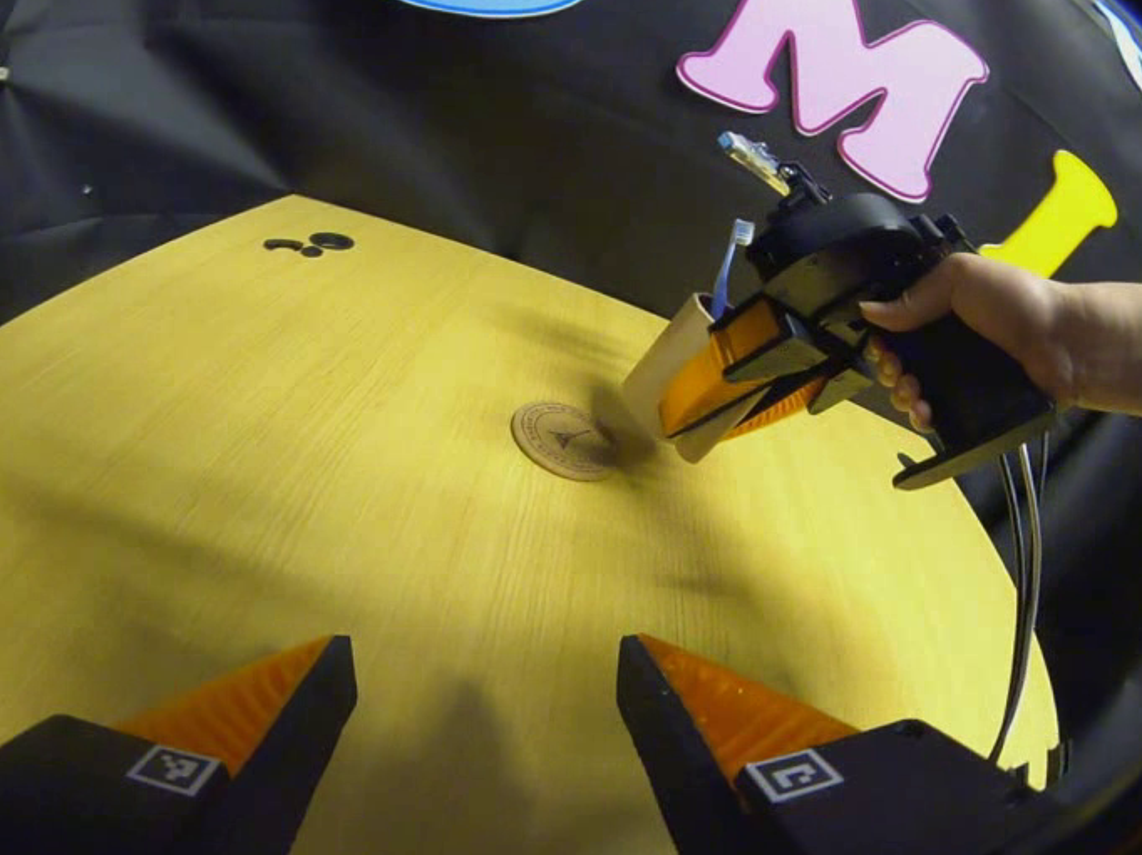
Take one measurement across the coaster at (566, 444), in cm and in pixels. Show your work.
Real size ≈ 8.5 cm
Edges: (515, 415), (614, 464)
Size in the image = sqrt((614 - 515)^2 + (464 - 415)^2) = 110 px
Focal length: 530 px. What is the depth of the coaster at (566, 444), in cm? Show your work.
Distance from the camera = focal length * real size / size in the image = 530 * 8.5 / 110 = 41.0 cm
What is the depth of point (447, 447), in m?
0.349
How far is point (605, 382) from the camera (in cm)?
49.9
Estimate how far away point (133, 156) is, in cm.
51.3
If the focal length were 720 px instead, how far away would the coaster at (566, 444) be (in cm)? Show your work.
Distance from the camera = focal length * real size / size in the image = 720 * 8.5 / 110 = 55.6 cm
